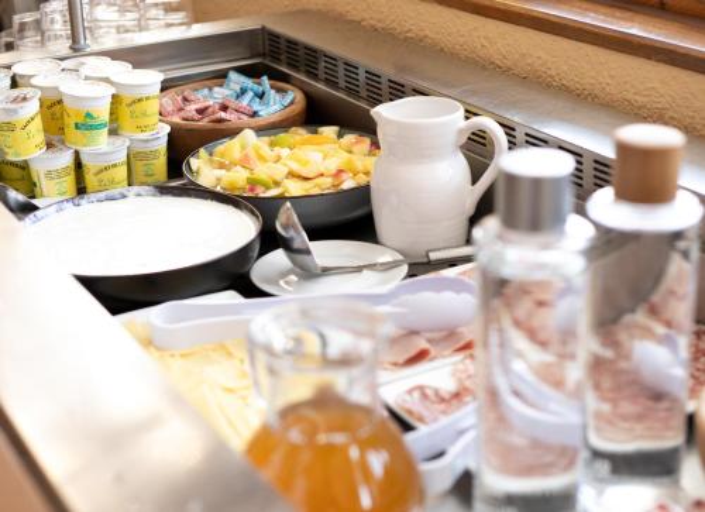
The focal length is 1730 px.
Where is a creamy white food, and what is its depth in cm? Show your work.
Pixel: (143, 233)
Endpoints: (35, 236), (255, 227)
Apparent span = sqrt((255 - 35)**2 + (236 - 227)**2) = 220 px
Real span ~ 22.0 cm
Distance from the camera = focal length * real span / apparent span = 1730 * 22.0 / 220 = 173.0 cm
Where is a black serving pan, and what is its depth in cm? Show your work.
Pixel: (169, 278)
Endpoints: (26, 222), (254, 258)
Apparent span = sqrt((254 - 26)**2 + (258 - 222)**2) = 231 px
Real span ~ 21.8 cm
Distance from the camera = focal length * real span / apparent span = 1730 * 21.8 / 231 = 163.3 cm
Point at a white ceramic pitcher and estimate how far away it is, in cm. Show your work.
Pixel: (427, 174)
Endpoints: (415, 257), (436, 98)
Apparent span = sqrt((436 - 415)**2 + (257 - 98)**2) = 160 px
Real span ~ 16.1 cm
Distance from the camera = focal length * real span / apparent span = 1730 * 16.1 / 160 = 174.1 cm
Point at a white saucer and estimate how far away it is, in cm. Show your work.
Pixel: (327, 254)
Endpoints: (250, 277), (406, 265)
Apparent span = sqrt((406 - 250)**2 + (277 - 265)**2) = 156 px
Real span ~ 15.5 cm
Distance from the camera = focal length * real span / apparent span = 1730 * 15.5 / 156 = 171.9 cm
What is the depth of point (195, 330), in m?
1.513
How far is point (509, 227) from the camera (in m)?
1.208
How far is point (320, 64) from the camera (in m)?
2.229
